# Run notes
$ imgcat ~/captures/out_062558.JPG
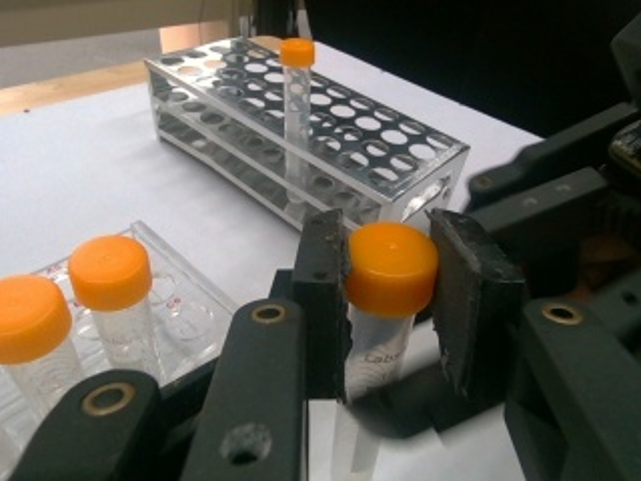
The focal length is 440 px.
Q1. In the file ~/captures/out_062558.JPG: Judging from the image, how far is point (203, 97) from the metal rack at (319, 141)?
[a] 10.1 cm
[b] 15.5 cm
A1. [a]

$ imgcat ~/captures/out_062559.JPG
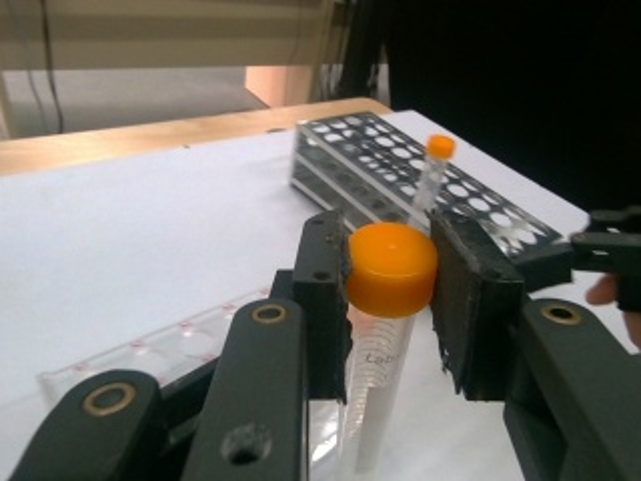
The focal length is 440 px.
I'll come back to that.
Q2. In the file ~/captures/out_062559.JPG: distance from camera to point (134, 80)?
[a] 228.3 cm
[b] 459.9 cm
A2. [a]

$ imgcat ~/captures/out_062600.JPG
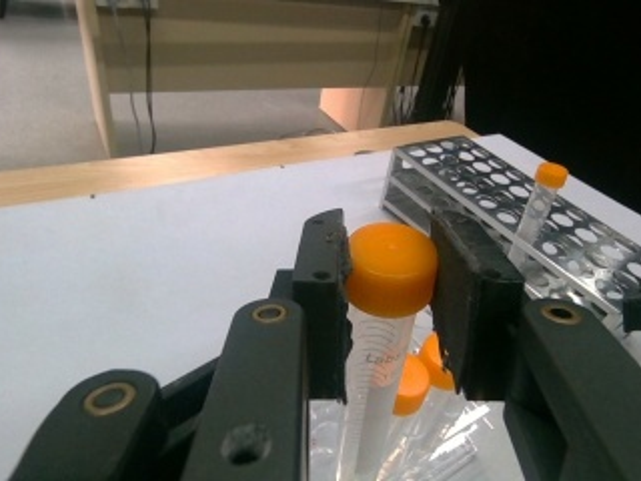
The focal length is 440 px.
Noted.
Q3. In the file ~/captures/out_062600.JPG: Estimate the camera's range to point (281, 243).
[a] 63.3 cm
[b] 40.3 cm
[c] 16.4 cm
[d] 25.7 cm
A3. [b]

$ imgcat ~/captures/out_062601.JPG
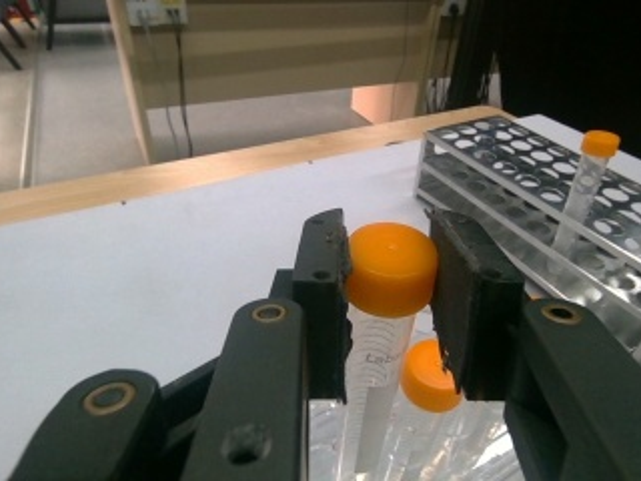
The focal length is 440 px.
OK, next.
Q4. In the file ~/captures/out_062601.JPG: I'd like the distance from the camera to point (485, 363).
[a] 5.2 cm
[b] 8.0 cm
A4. [b]

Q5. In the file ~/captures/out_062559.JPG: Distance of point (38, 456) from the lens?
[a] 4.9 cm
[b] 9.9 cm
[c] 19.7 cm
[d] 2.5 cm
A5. [a]

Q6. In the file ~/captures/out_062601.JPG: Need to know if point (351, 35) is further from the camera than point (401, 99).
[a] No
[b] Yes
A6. [a]

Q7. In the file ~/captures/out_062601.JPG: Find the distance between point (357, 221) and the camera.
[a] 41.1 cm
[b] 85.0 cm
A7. [a]

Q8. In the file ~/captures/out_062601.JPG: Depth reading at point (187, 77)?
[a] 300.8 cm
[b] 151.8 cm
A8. [b]

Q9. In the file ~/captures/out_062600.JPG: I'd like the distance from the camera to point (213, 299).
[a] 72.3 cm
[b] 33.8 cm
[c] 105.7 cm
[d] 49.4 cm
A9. [b]

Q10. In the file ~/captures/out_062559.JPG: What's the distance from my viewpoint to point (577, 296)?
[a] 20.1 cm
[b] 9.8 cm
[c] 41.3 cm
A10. [c]

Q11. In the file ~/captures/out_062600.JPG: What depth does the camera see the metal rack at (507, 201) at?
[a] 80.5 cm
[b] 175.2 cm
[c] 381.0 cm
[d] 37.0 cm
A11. [d]

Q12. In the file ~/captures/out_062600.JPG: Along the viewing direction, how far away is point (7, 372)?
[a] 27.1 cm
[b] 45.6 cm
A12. [a]

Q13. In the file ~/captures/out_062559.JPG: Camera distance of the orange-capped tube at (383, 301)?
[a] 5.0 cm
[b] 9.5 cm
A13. [b]

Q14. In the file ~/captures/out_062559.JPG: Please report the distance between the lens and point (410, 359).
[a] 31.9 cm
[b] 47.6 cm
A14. [a]

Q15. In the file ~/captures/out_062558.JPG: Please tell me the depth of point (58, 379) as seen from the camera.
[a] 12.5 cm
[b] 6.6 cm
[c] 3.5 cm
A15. [a]

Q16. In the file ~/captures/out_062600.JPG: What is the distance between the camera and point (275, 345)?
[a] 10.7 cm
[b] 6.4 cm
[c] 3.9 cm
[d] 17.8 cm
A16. [b]

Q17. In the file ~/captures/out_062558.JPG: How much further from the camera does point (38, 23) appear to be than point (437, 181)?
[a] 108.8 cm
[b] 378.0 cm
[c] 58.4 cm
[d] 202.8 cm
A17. [a]

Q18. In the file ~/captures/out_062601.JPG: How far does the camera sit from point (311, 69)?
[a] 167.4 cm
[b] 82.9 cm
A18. [a]

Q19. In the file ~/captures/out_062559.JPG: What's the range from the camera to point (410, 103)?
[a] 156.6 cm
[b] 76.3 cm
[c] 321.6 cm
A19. [a]

